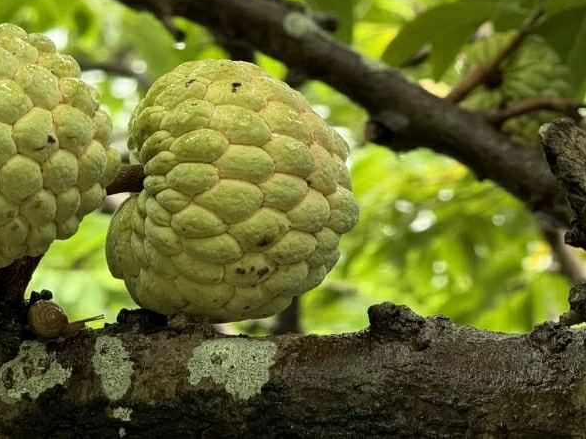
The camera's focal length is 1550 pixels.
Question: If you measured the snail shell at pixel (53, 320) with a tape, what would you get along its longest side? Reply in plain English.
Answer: End to end, the snail shell at pixel (53, 320) spans about 2.2 cm.

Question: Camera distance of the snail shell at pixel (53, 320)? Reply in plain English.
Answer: The snail shell at pixel (53, 320) has a depth from the camera of 47.3 cm.

